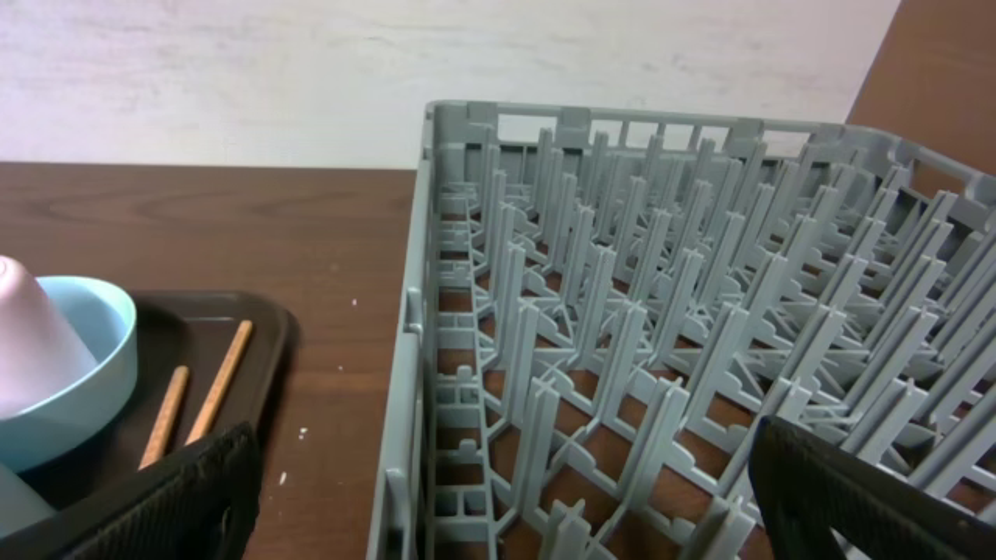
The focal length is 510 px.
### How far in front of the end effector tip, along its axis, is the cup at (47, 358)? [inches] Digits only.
4.8

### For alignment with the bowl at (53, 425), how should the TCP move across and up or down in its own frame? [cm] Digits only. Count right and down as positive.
[-20.9, 9.1]

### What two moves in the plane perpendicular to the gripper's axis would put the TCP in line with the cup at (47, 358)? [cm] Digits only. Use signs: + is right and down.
[-20.9, 6.0]

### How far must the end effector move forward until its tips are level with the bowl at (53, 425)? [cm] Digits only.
11.3

